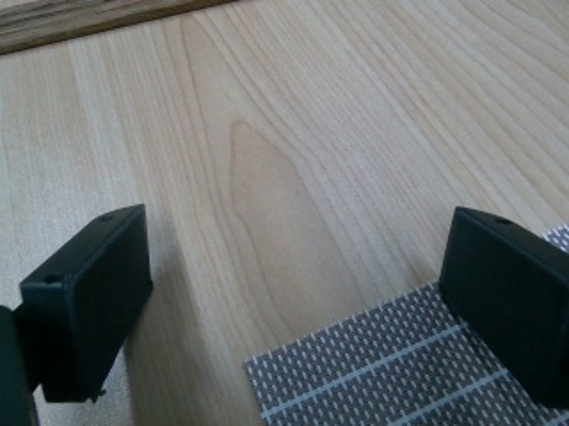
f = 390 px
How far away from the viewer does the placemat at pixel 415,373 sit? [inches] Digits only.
3.7

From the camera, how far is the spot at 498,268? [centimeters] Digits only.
7.7

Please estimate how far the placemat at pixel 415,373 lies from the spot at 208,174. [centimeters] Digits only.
7.9

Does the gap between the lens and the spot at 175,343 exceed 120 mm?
no

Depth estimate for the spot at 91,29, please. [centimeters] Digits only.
14.5

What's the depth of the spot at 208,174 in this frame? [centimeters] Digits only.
11.9

